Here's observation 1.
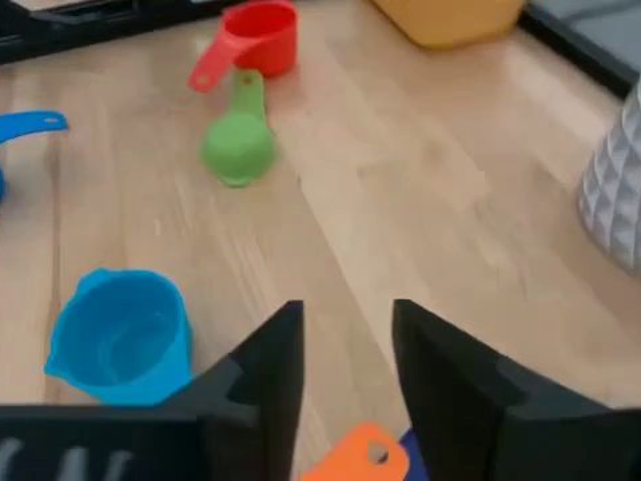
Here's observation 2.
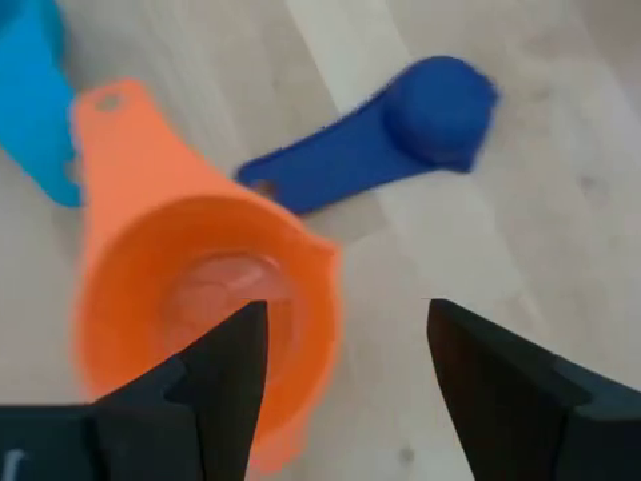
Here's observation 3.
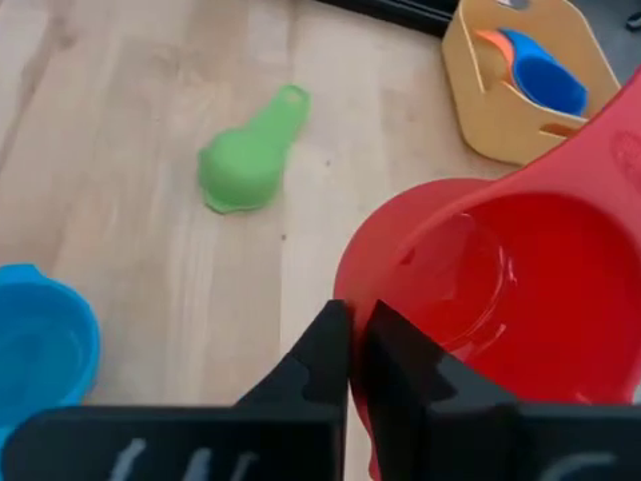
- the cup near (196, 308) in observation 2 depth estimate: 0.170 meters.
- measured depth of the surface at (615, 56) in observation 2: 0.222 meters.
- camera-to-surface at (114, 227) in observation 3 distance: 0.272 meters.
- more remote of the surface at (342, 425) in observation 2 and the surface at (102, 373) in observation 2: The surface at (342, 425) in observation 2.
